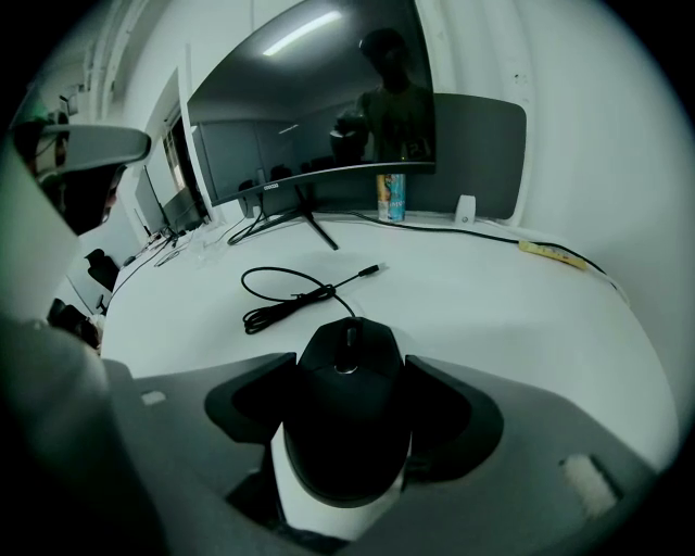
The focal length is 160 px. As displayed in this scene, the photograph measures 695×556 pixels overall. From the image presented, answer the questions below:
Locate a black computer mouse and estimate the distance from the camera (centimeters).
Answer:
(346, 417), 6.6 centimeters

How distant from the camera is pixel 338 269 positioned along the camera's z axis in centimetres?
21.6

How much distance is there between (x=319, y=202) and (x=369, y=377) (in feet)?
1.39

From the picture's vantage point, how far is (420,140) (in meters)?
0.17

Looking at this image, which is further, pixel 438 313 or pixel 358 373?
pixel 438 313

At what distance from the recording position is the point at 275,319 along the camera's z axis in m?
0.15

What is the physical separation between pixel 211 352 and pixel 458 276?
0.946 ft

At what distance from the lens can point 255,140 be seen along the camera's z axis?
0.25 metres

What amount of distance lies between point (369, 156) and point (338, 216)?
0.19 m

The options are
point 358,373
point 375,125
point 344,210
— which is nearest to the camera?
point 358,373

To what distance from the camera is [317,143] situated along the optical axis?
0.737 ft

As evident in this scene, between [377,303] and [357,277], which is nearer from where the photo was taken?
[377,303]

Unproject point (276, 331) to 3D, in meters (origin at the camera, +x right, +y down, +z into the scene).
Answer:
(-0.071, 0.055, 0.146)

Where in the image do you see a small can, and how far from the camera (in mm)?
[391,199], 290 mm

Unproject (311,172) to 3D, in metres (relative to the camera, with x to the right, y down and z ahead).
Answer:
(-0.069, -0.184, 0.260)

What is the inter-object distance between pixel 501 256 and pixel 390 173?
21.0 cm

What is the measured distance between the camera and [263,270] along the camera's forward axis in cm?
24.1

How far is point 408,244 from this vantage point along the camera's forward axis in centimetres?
24.8

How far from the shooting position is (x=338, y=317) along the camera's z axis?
0.15 metres
